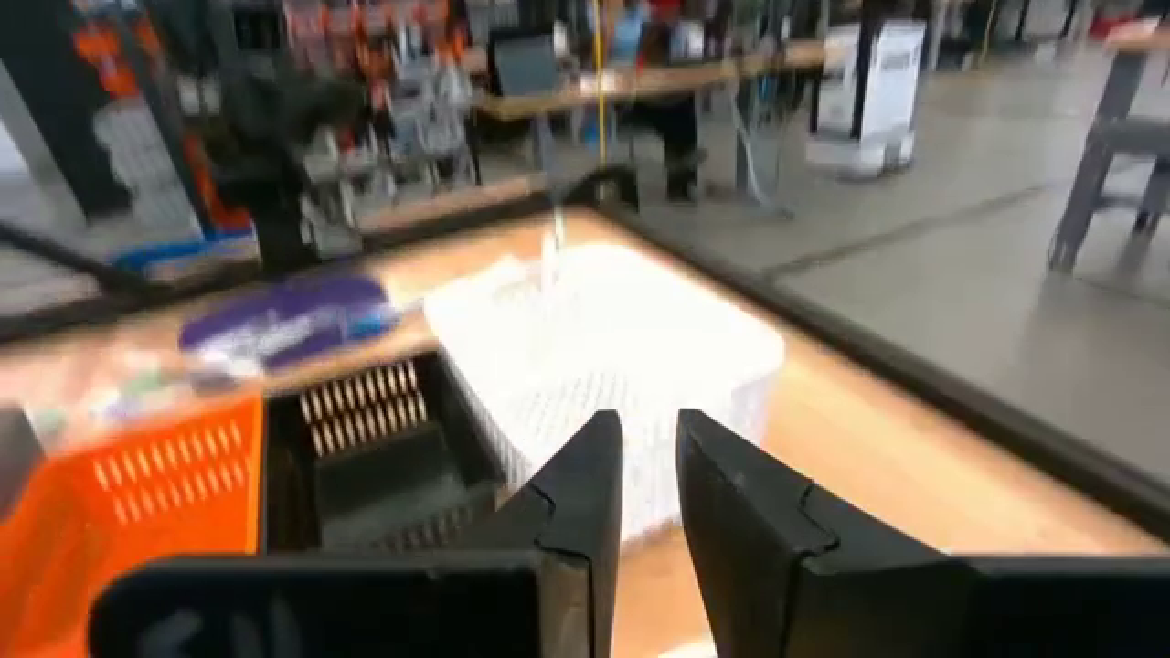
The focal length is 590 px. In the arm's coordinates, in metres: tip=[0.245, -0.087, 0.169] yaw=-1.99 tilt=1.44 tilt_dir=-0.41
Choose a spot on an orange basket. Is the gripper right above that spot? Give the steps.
Orange basket: at (132, 501)
Where the gripper would land: below the picture
Gap right in the picture ~ -0.302 m
Gap up in the picture ~ 0.171 m
Picture right, in the arm's axes = (cos(yaw), sin(yaw)) = (cos(-1.99), sin(-1.99)) = (-0.407, -0.913)
Picture up, in the arm's axes = (-sin(yaw), cos(yaw)) = (0.913, -0.407)
Move = gap right * picture right + gap up * picture up = -0.302 * (-0.407, -0.913) + 0.171 * (0.913, -0.407) = (0.279, 0.206) m
New position = tip + move = (0.245, -0.087) + (0.279, 0.206) = (0.524, 0.119) m
Distance to move = sqrt(0.279**2 + 0.206**2) = 0.347 m
Lined up (within 0.02 m)? 0.347 >= 0.02, so no
